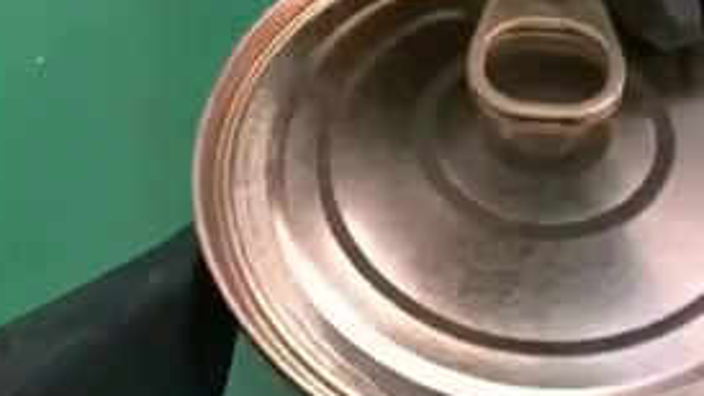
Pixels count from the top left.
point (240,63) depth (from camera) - 4.1 in.
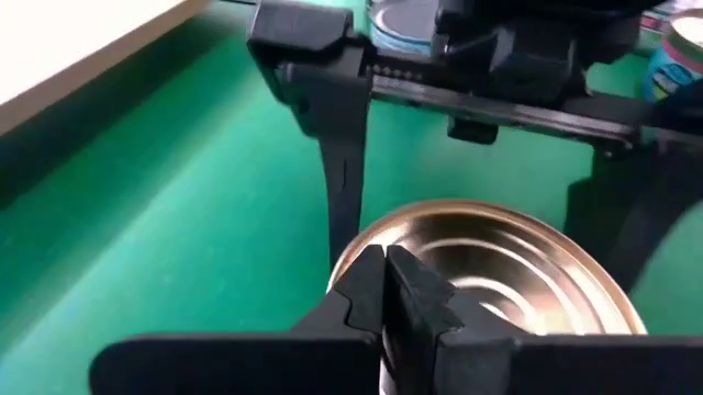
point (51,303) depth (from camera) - 4.7 in.
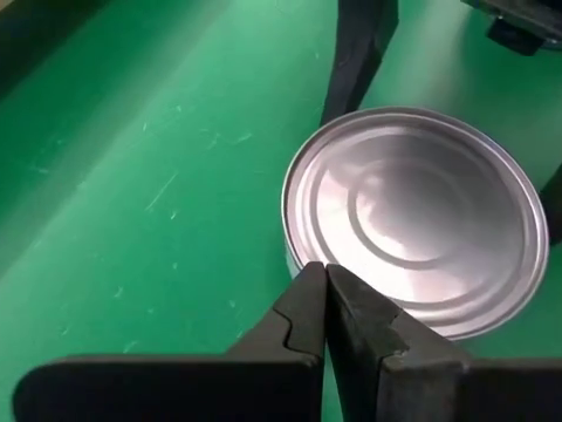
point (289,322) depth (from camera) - 2.7 in.
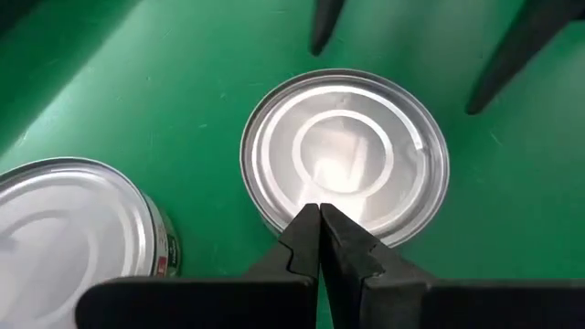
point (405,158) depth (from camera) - 4.3 in.
